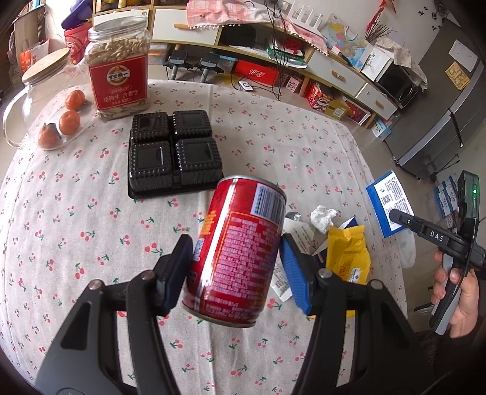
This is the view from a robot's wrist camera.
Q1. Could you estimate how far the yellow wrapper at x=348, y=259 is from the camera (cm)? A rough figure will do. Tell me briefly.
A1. The estimated depth of the yellow wrapper at x=348, y=259 from the camera is 17 cm.

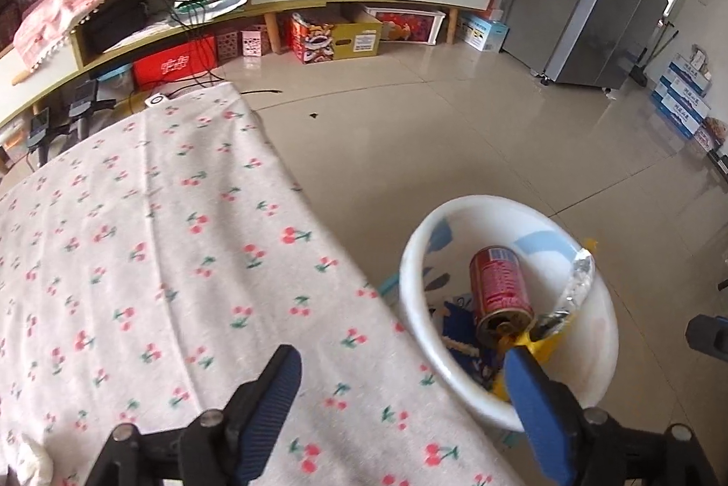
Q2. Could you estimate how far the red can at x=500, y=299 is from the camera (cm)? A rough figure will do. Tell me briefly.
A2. The estimated depth of the red can at x=500, y=299 from the camera is 25 cm.

